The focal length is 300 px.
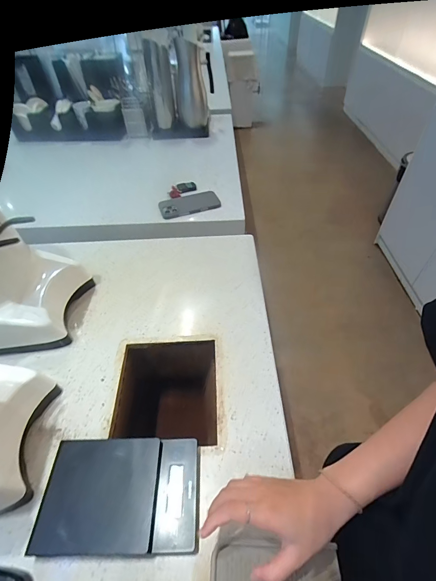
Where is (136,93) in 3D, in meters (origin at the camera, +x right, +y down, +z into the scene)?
(-0.282, -0.682, 1.045)

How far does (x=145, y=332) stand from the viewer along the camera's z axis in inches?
22.08

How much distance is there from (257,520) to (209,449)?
143 mm

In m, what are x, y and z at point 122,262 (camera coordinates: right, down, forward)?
(-0.217, -0.063, 0.685)

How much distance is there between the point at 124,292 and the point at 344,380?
111.6 centimetres

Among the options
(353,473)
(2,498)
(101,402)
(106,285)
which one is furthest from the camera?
(106,285)

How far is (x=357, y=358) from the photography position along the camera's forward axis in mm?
1414

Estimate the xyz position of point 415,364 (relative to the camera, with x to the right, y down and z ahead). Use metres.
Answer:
(0.891, 0.334, 1.365)

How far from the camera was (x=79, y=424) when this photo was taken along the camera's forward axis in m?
0.454

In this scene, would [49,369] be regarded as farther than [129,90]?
No

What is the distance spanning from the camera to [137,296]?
0.625 m

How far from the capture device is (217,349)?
0.533 m

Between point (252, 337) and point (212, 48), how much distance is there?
2.474m

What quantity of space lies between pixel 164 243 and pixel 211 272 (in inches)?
6.19

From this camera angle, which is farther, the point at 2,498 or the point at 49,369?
the point at 49,369

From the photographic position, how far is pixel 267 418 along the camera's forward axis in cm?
45.1

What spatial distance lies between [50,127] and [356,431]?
5.376ft

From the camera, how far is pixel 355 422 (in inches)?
48.55

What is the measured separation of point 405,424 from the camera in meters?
0.319

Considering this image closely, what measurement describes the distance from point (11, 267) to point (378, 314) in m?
1.576

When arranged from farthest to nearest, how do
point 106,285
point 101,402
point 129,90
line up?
point 129,90 > point 106,285 > point 101,402

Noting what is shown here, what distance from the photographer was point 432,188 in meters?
1.298

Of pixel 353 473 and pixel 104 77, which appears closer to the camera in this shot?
pixel 353 473
